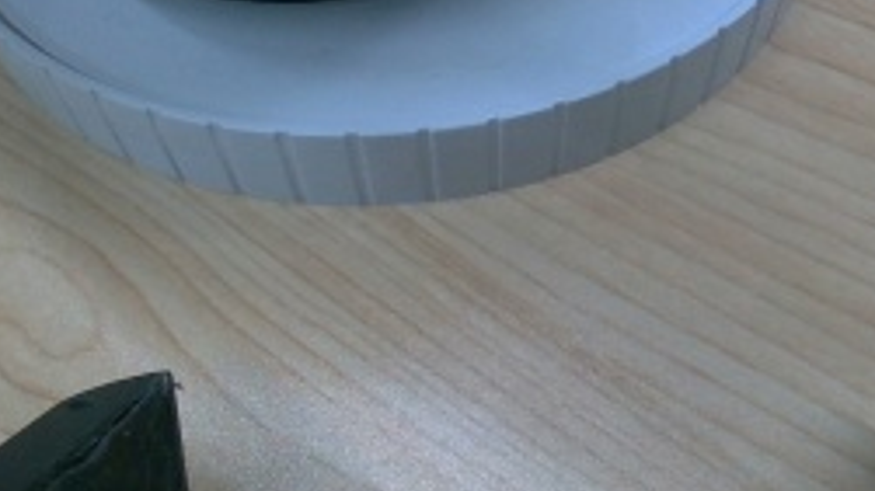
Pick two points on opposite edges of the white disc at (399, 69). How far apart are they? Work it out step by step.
Physical span ≈ 12.0 cm
Endpoints: (8, 69), (740, 69)
Span in pixels = 740 - 8 = 732 px
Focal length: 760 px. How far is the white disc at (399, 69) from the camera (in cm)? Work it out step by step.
Depth = focal length * physical span / span in pixels = 760 * 12.0 / 732 = 12.5 cm
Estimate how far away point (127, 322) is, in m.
0.11
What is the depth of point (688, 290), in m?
0.11
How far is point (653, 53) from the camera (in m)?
0.12
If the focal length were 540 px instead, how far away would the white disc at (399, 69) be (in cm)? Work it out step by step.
Depth = focal length * physical span / span in pixels = 540 * 12.0 / 732 = 8.9 cm
